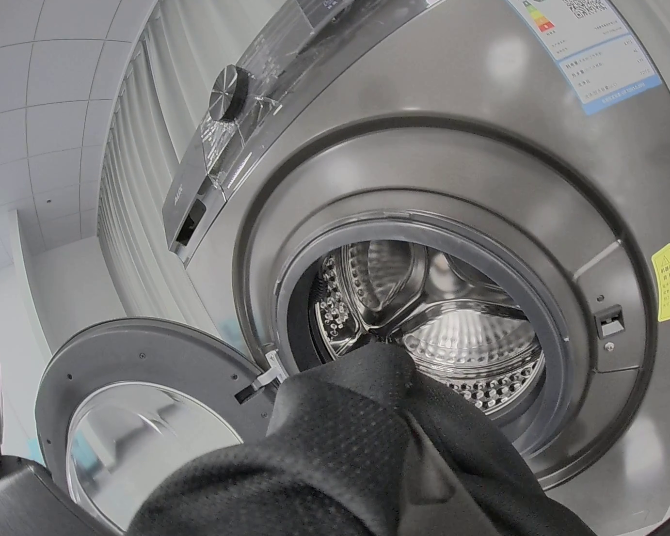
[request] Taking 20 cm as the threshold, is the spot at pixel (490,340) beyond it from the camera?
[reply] yes
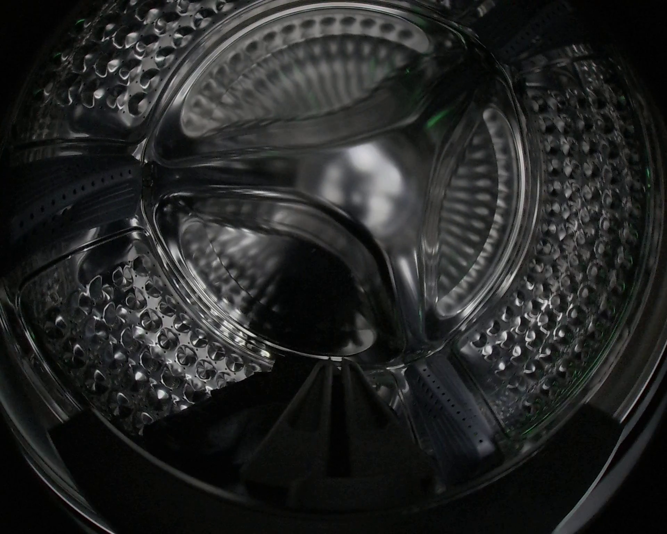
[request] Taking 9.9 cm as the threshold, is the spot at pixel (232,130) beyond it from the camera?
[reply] yes
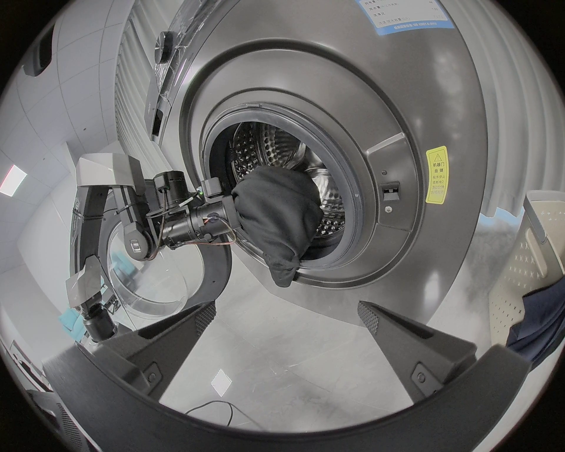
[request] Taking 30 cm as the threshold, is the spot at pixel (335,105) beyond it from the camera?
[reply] no
